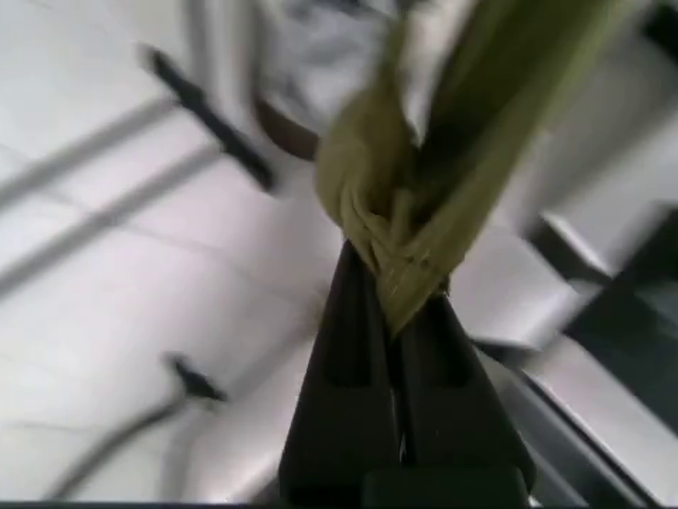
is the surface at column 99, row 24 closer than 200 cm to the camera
yes
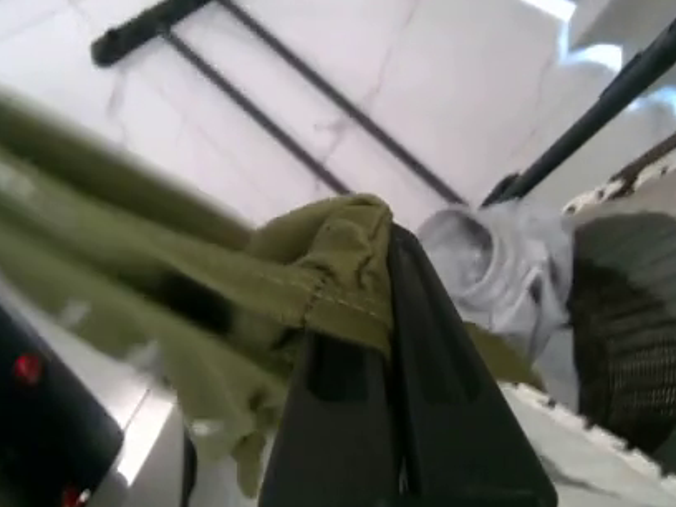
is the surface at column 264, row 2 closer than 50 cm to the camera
no
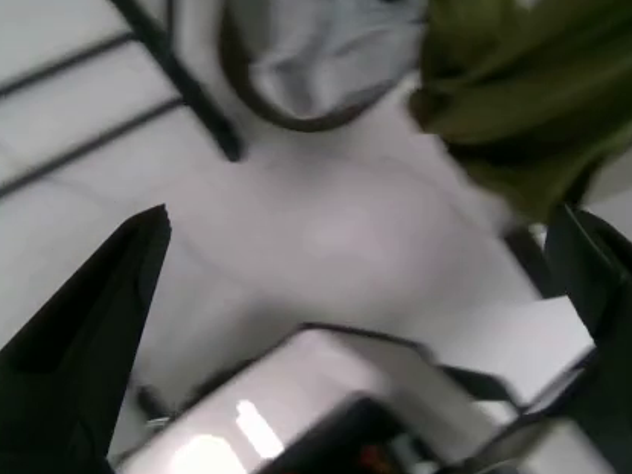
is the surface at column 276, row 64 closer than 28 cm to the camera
no
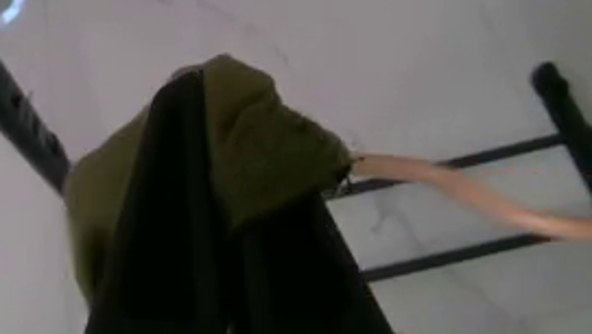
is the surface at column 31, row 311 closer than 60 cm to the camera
no
